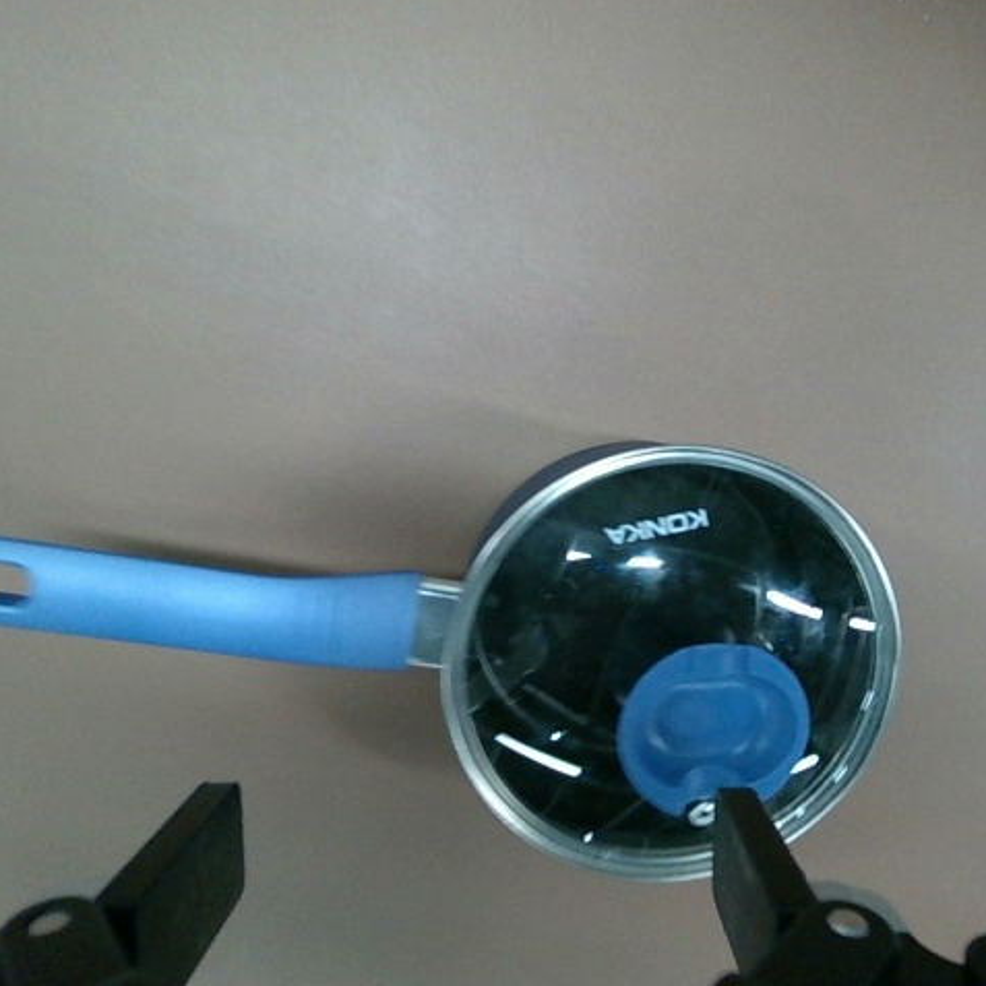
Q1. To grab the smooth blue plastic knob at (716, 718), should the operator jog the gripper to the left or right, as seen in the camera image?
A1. right

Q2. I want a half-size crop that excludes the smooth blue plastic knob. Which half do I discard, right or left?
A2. right

